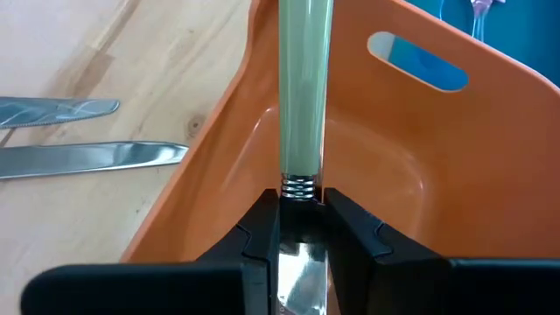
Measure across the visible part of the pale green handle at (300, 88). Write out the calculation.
Physical size ≈ 1.4 cm
Endpoints: (278, 88), (326, 88)
Size in the image = 326 - 278 = 48 px
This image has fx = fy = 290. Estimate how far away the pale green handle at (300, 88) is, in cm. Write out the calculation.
Depth = focal length × physical size / size in the image = 290 × 1.4 / 48 = 8.5 cm
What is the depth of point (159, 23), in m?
0.183
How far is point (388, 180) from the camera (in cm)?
17.1
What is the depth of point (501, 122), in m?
0.129
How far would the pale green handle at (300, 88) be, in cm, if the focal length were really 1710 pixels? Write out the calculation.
Depth = focal length × physical size / size in the image = 1710 × 1.4 / 48 = 49.9 cm
